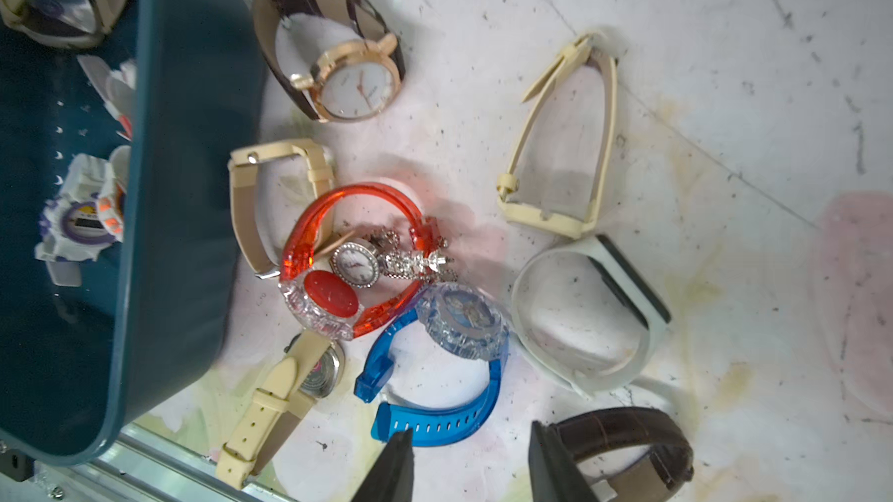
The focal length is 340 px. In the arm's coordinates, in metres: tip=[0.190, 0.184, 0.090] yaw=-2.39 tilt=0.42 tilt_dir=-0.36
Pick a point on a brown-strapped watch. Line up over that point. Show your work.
Brown-strapped watch: at (351, 83)
Spot straight below the gripper: (495, 362)
Error right in the image ≈ -0.062 m
Error up in the image ≈ 0.115 m
Image right, in the arm's axes = (cos(yaw), sin(yaw)) = (cos(-2.39), sin(-2.39)) = (-0.731, -0.683)
Image up, in the arm's axes = (-sin(yaw), cos(yaw)) = (0.683, -0.731)
Move = error right × image right + error up × image up = -0.062 × (-0.731, -0.683) + 0.115 × (0.683, -0.731) = (0.124, -0.042) m
Target = tip + move = (0.190, 0.184) + (0.124, -0.042) = (0.314, 0.142) m
Length of the move = √(0.124² + (-0.042)²) = 0.131 m
Lined up already (within 0.02 m)? 0.131 ≥ 0.02, so no
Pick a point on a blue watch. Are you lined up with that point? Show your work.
Blue watch: at (461, 317)
Spot straight below the gripper: (495, 362)
Error right in the image ≈ -0.014 m
Error up in the image ≈ 0.021 m
Image right, in the arm's axes = (cos(yaw), sin(yaw)) = (cos(-2.39), sin(-2.39)) = (-0.731, -0.683)
Image up, in the arm's axes = (-sin(yaw), cos(yaw)) = (0.683, -0.731)
Move = error right × image right + error up × image up = -0.014 × (-0.731, -0.683) + 0.021 × (0.683, -0.731) = (0.025, -0.006) m
Target = tip + move = (0.190, 0.184) + (0.025, -0.006) = (0.215, 0.178) m
Length of the move = √(0.025² + (-0.006)²) = 0.026 m
Lined up (within 0.02 m)? 0.026 ≥ 0.02, so no
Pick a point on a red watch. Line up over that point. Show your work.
Red watch: at (299, 259)
Spot straight below the gripper: (495, 362)
Error right in the image ≈ -0.094 m
Error up in the image ≈ 0.043 m
Image right, in the arm's axes = (cos(yaw), sin(yaw)) = (cos(-2.39), sin(-2.39)) = (-0.731, -0.683)
Image up, in the arm's axes = (-sin(yaw), cos(yaw)) = (0.683, -0.731)
Move = error right × image right + error up × image up = -0.094 × (-0.731, -0.683) + 0.043 × (0.683, -0.731) = (0.098, 0.033) m
Target = tip + move = (0.190, 0.184) + (0.098, 0.033) = (0.288, 0.217) m
Length of the move = √(0.098² + 0.033²) = 0.103 m
Lined up already (within 0.02 m)? 0.103 ≥ 0.02, so no
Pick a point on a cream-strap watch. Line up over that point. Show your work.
Cream-strap watch: at (580, 54)
Spot straight below the gripper: (495, 362)
Error right in the image ≈ 0.033 m
Error up in the image ≈ 0.123 m
Image right, in the arm's axes = (cos(yaw), sin(yaw)) = (cos(-2.39), sin(-2.39)) = (-0.731, -0.683)
Image up, in the arm's axes = (-sin(yaw), cos(yaw)) = (0.683, -0.731)
Move = error right × image right + error up × image up = 0.033 × (-0.731, -0.683) + 0.123 × (0.683, -0.731) = (0.060, -0.112) m
Target = tip + move = (0.190, 0.184) + (0.060, -0.112) = (0.250, 0.072) m
Length of the move = √(0.060² + (-0.112)²) = 0.127 m
Lined up already (within 0.02 m)? 0.127 ≥ 0.02, so no
